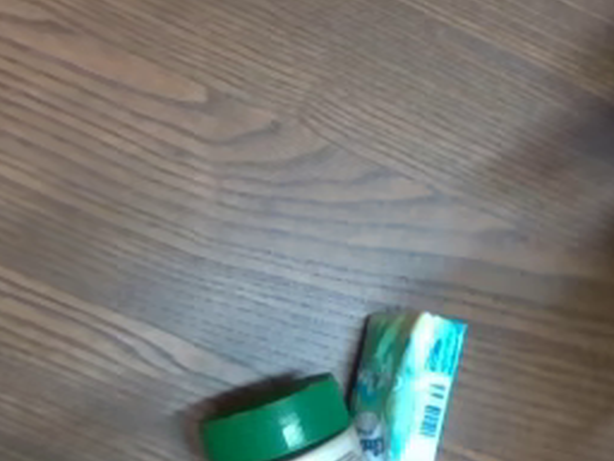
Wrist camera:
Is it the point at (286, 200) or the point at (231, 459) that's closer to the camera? the point at (231, 459)
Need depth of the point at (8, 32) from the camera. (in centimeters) roughly 38.6 cm
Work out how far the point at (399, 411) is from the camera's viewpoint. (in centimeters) roughly 34.6 cm
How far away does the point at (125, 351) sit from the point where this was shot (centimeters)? roughly 37.2 cm
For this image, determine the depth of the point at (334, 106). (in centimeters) roughly 41.8 cm
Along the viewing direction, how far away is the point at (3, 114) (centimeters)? roughly 37.9 cm
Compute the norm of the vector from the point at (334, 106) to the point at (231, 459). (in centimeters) roughly 19.3 cm
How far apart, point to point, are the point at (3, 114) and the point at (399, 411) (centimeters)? roughly 23.6 cm
